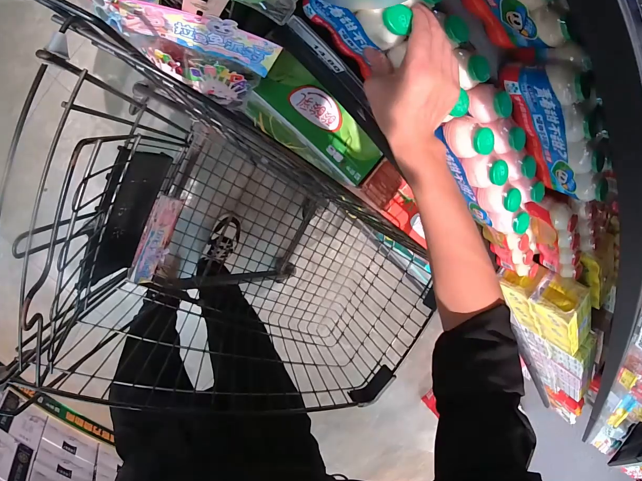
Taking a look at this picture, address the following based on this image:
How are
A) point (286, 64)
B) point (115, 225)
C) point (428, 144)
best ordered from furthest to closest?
point (286, 64), point (115, 225), point (428, 144)

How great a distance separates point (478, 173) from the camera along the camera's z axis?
368 millimetres

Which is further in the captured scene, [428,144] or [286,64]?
[286,64]

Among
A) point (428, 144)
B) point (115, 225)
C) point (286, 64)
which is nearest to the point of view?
point (428, 144)

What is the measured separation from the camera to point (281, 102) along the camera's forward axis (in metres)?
0.567

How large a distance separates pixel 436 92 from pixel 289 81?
36.9cm

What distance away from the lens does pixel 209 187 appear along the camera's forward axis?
2.094ft

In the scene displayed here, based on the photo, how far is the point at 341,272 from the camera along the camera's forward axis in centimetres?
77.0

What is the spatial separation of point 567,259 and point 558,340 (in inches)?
8.64

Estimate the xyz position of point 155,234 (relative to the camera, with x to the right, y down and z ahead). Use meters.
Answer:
(-0.306, -0.011, 0.546)

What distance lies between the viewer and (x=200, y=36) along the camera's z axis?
0.269 metres

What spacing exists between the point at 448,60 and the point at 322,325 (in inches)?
25.98

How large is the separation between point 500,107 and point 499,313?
0.789 ft

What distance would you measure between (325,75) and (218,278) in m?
0.503

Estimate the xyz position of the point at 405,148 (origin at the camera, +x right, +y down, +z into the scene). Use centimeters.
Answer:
(8.2, -8.8, 29.5)

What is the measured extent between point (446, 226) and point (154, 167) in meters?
0.430

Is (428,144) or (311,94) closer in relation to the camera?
(428,144)

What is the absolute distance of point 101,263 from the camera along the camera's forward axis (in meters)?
0.402

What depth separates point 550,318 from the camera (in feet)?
1.578

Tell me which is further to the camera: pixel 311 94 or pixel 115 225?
pixel 311 94

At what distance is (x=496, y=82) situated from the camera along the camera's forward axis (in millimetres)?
342

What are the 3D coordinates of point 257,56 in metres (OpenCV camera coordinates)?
(-0.063, -0.192, 0.293)

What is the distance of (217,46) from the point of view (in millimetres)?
286
